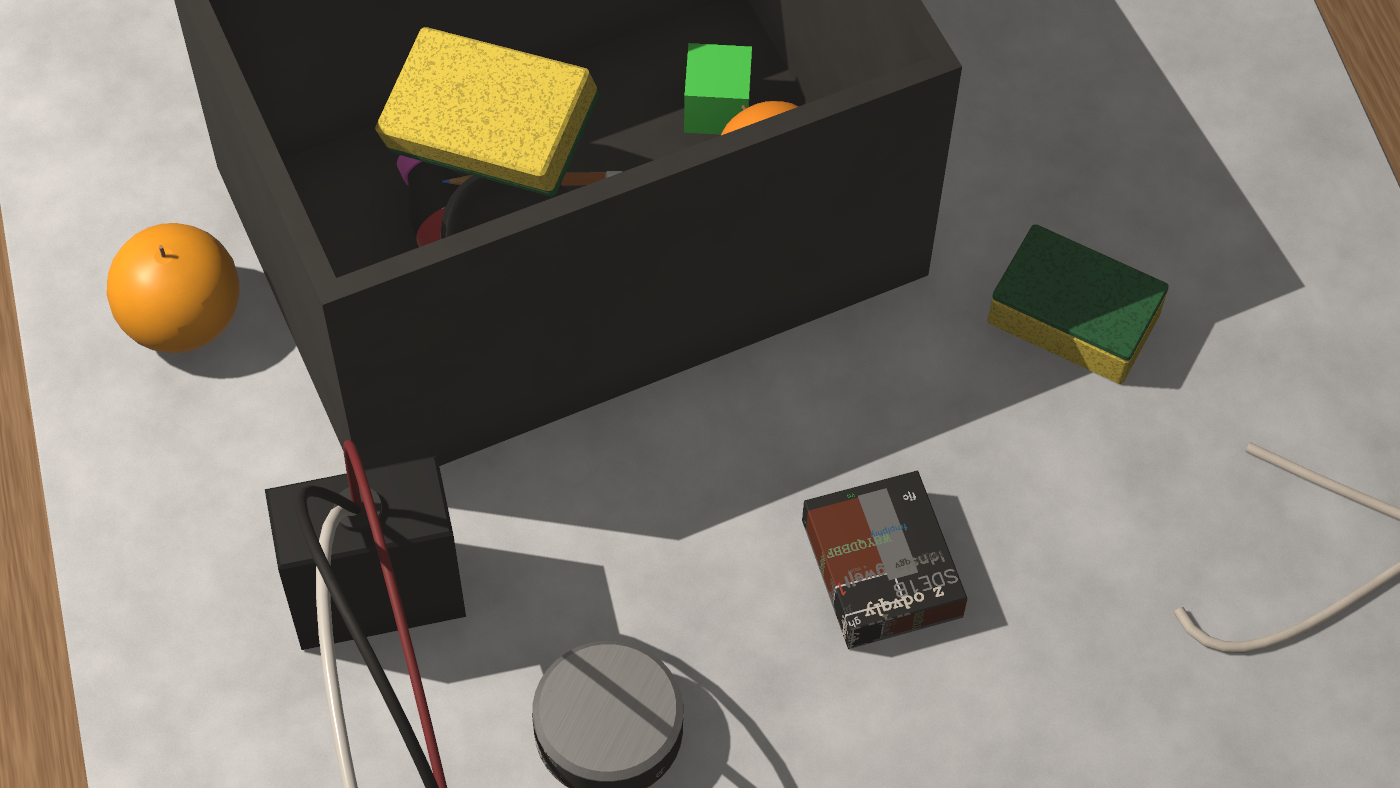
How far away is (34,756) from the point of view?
8.215 feet

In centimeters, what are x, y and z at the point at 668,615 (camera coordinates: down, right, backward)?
(13.0, -1.8, -156.6)

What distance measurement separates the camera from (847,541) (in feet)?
5.12

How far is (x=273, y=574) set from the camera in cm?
157.6

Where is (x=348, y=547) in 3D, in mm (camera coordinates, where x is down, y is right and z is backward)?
(84, -192, -1462)

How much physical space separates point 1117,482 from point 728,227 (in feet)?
0.96

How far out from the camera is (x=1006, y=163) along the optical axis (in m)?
1.73

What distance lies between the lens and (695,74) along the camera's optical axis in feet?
5.59

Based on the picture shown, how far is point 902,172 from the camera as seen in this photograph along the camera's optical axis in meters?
1.56

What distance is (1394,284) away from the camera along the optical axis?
168.4cm

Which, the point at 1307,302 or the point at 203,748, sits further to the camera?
the point at 1307,302

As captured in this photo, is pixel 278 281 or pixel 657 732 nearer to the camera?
pixel 657 732

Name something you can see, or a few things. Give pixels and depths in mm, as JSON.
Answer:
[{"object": "can", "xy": [608, 717], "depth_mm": 1496}, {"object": "sponge", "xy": [488, 111], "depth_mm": 1578}]

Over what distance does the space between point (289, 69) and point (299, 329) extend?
17.1cm

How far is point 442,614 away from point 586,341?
18.0 centimetres

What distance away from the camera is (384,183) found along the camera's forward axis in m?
1.71

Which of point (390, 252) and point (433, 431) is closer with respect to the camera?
point (433, 431)

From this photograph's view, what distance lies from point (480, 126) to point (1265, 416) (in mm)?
509
